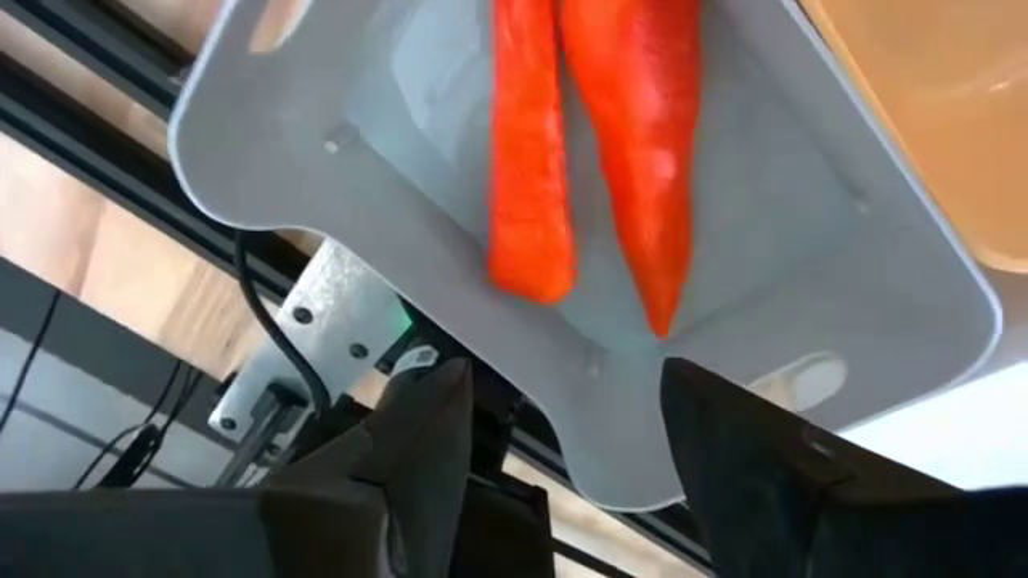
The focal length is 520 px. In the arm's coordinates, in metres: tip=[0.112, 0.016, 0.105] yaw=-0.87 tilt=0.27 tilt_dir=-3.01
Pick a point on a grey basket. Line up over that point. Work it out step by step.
Grey basket: at (771, 289)
Where the gripper would land: (588, 185)
Offset right in the image ~ 0.079 m
Offset up in the image ~ -0.041 m
Image right, in the arm's axes = (cos(yaw), sin(yaw)) = (cos(-0.87), sin(-0.87)) = (0.645, -0.764)
Image up, in the arm's axes = (-sin(yaw), cos(yaw)) = (0.764, 0.645)
Move = offset right * image right + offset up * image up = 0.079 * (0.645, -0.764) + (-0.041) * (0.764, 0.645) = (0.020, -0.087) m
New position = tip + move = (0.112, 0.016) + (0.020, -0.087) = (0.132, -0.071) m
Length of the move = sqrt(0.020**2 + (-0.087)**2) = 0.089 m
Lined up before the move (within 0.02 m)? 0.089 >= 0.02, so no
